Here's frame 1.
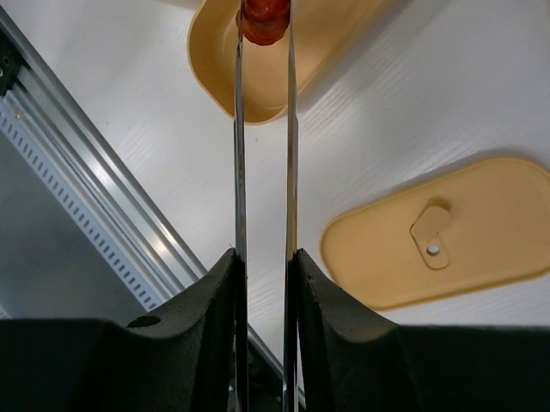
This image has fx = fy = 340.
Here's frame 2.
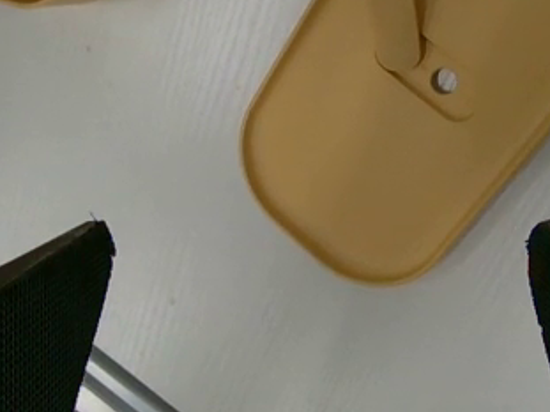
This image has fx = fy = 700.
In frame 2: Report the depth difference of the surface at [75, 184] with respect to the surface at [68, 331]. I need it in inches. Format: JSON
{"estimate_in": 9.6}

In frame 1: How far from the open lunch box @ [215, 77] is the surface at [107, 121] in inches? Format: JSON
{"estimate_in": 6.7}

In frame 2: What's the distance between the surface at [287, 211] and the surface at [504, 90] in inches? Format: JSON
{"estimate_in": 4.3}

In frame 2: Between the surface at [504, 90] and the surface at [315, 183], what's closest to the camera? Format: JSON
{"estimate": "surface at [504, 90]"}

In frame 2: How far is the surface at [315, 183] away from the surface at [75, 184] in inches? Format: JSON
{"estimate_in": 5.8}

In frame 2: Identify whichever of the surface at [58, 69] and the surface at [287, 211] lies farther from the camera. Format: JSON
{"estimate": "surface at [58, 69]"}

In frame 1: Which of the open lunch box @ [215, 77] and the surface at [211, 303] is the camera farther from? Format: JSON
{"estimate": "open lunch box @ [215, 77]"}

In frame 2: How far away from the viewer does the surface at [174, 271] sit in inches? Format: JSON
{"estimate_in": 14.1}

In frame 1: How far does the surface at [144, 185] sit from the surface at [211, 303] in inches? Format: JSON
{"estimate_in": 13.3}

